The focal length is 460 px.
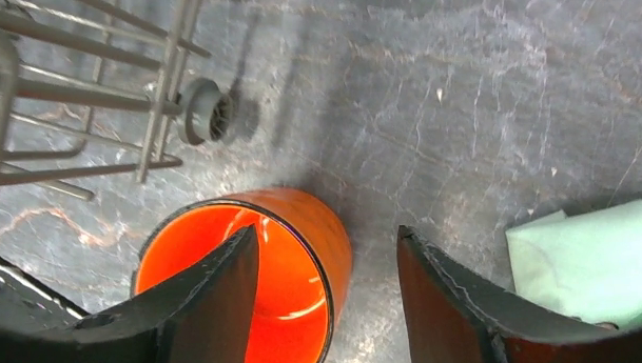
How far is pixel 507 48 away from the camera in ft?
0.771

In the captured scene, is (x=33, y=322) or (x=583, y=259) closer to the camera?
(x=583, y=259)

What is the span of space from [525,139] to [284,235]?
142 mm

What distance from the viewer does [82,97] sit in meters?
0.143

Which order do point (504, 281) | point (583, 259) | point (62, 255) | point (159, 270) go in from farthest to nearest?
point (62, 255) > point (504, 281) > point (583, 259) > point (159, 270)

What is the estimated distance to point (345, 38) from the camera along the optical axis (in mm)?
250

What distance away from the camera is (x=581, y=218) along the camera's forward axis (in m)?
0.221

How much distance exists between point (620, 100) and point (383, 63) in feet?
0.403

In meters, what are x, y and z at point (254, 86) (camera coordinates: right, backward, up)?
(-0.038, -0.261, 0.054)

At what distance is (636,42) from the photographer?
224 millimetres

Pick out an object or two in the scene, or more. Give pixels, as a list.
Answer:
- orange mug (304, 247)

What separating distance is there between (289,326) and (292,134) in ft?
0.356

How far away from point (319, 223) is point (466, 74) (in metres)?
0.113

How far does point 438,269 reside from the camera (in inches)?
4.04

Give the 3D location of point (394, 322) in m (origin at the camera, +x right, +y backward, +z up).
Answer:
(0.043, -0.260, -0.081)

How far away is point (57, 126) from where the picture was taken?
28.3 cm

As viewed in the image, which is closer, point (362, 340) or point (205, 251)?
point (205, 251)

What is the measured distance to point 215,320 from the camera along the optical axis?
0.094 m
